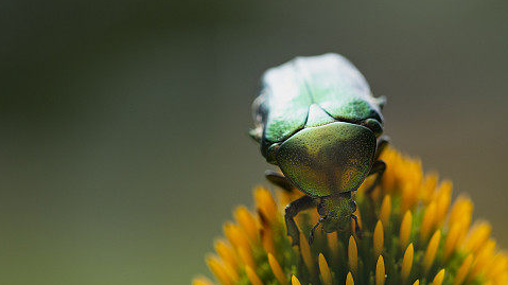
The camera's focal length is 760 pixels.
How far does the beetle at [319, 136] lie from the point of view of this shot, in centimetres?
6.3 cm.
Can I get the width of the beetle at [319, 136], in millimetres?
11 mm.
